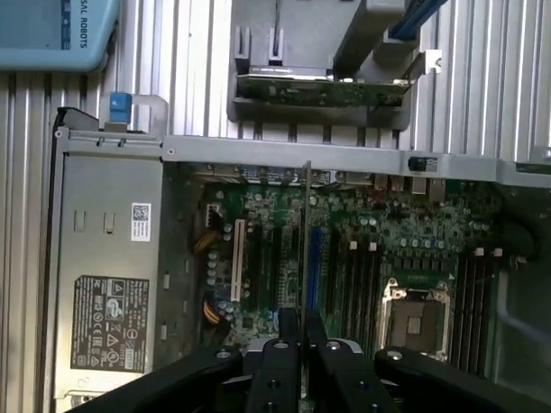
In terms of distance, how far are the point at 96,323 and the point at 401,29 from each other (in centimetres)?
37.1

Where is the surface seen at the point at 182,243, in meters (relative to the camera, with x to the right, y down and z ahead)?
(-0.080, 0.031, 0.303)

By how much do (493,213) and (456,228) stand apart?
0.045m

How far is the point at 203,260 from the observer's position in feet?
1.239

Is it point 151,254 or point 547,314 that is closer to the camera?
point 151,254

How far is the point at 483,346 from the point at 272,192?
289 mm

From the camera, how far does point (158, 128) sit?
261mm

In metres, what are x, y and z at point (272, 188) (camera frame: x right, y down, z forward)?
(-0.003, -0.019, 0.384)

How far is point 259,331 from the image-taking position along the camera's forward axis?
1.258 feet

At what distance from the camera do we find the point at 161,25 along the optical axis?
400 mm

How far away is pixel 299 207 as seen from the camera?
38.4 centimetres

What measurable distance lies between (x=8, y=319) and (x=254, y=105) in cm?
36.7

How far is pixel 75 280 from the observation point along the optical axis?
0.233 metres

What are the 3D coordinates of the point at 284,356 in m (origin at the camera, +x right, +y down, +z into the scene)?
(0.003, 0.044, 0.102)

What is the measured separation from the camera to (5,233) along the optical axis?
1.281 feet

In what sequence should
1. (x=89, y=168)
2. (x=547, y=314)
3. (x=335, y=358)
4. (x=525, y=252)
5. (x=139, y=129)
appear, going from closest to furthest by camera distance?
(x=335, y=358) → (x=89, y=168) → (x=139, y=129) → (x=547, y=314) → (x=525, y=252)

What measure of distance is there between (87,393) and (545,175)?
0.355m

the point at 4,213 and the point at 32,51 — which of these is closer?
the point at 32,51

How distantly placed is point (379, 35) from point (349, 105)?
3.17 inches

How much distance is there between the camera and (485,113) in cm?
41.0

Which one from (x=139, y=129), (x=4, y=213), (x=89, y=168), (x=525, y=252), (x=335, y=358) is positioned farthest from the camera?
(x=4, y=213)

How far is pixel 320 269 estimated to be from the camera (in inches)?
15.14

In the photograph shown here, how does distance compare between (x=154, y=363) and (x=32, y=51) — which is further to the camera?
(x=32, y=51)
